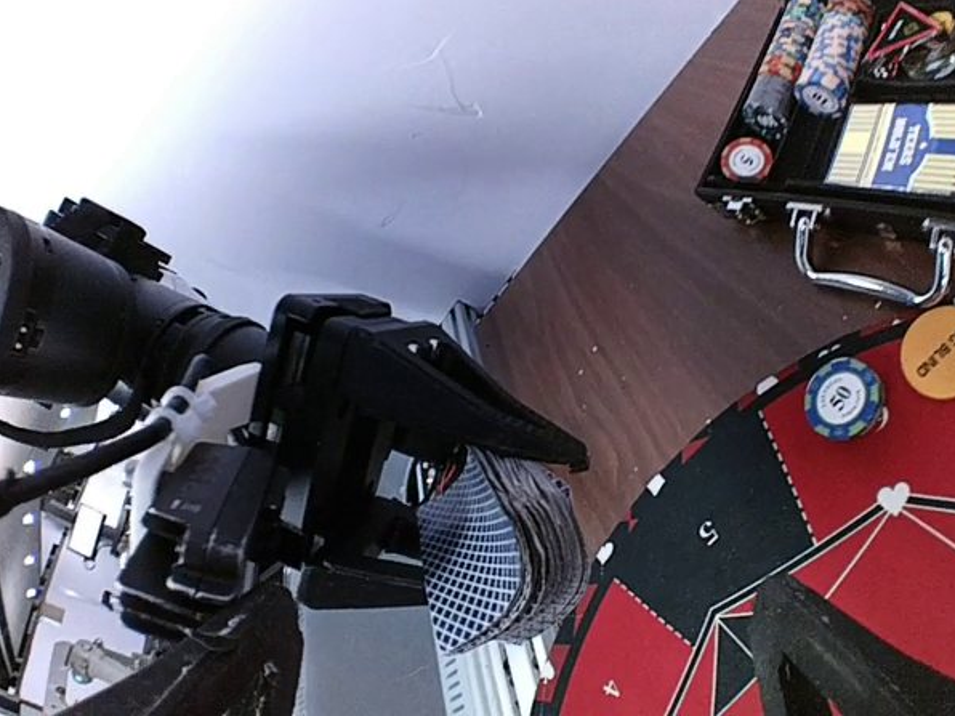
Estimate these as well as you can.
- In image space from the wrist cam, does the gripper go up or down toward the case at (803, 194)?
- To aim directly at the case, the end effector must shift, in its own camera frame, up.
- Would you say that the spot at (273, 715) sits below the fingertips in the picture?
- Yes.
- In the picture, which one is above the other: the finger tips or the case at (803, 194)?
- The case at (803, 194) appears above the finger tips in the picture.
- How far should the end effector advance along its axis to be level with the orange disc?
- Looking down the gripper's axis, the fingertips are behind the orange disc by 4.9 inches.
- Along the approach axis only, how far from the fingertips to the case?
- In the pointing direction, the distance still to close between the jaws and the case is 9.2 inches.
